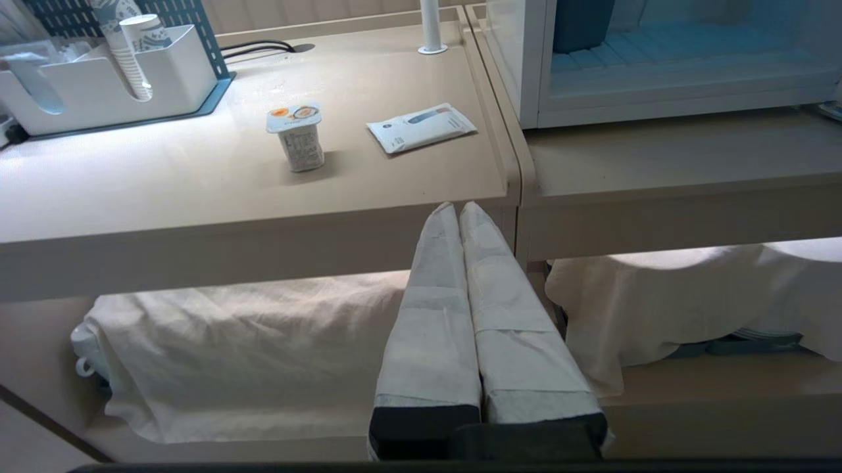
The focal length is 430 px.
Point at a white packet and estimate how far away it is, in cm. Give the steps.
Pixel: (419, 129)
Edges: (377, 139), (464, 116)
Size in pixels = √((464 − 377)² + (139 − 116)²) = 90 px
Real size ≈ 12.3 cm
Depth = focal length × real size / size in pixels = 430 × 12.3 / 90 = 58.8 cm
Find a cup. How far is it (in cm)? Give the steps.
Pixel: (147, 37)
Edges: (127, 41), (163, 24)
Size in pixels = √((163 − 127)² + (41 − 24)²) = 40 px
Real size ≈ 5.7 cm
Depth = focal length × real size / size in pixels = 430 × 5.7 / 40 = 61.3 cm
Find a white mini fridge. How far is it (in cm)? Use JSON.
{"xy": [688, 56], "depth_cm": 53.1}
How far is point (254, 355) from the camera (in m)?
0.798
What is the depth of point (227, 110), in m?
0.706
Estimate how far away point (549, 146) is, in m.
0.511
